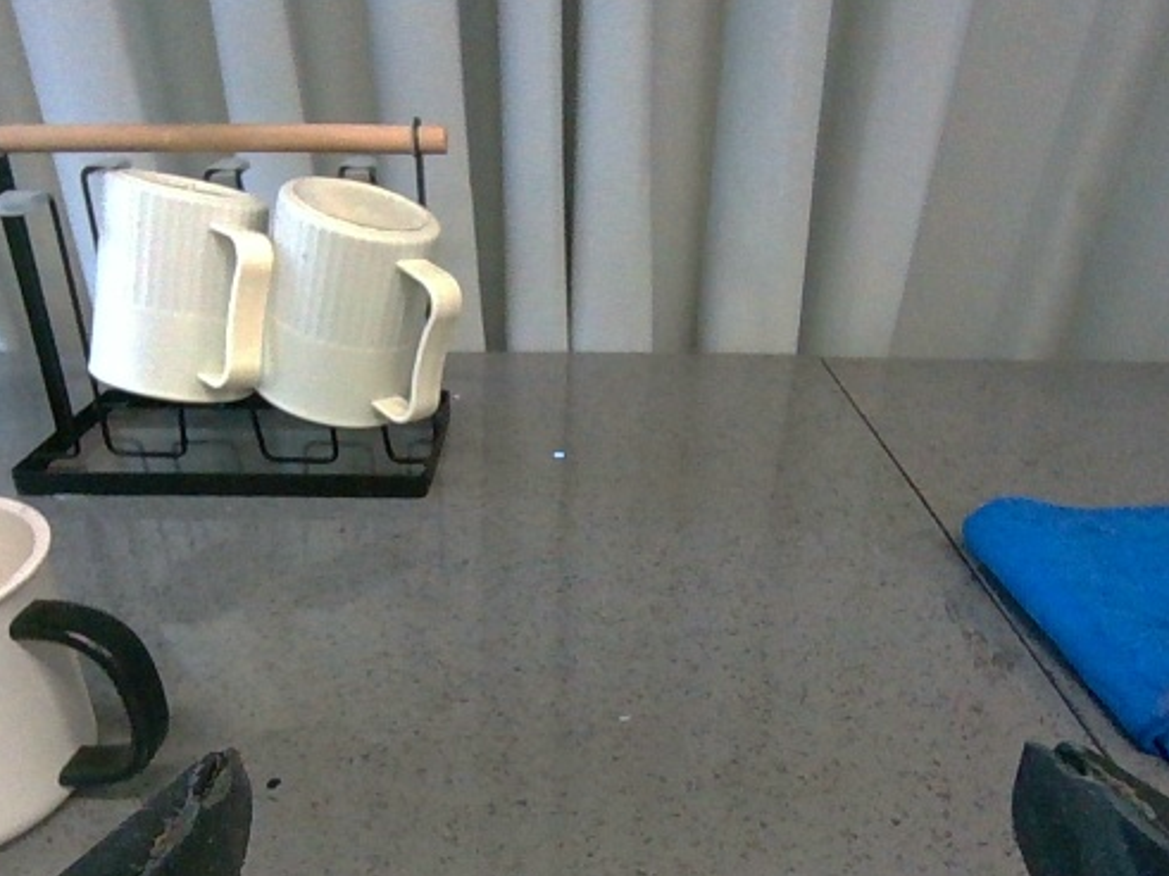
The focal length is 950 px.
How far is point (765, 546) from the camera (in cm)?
46.7
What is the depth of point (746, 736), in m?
0.347
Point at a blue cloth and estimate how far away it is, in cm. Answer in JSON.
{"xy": [1163, 598], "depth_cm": 39.4}
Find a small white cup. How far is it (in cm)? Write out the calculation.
Pixel: (184, 248)
Opposite edges: (172, 401), (190, 180)
Size in pixels = √((190 - 172)² + (401 - 180)²) = 222 px
True size ≈ 10.3 cm
Depth = focal length · true size / size in pixels = 950 · 10.3 / 222 = 44.1 cm
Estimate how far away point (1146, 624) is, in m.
0.369
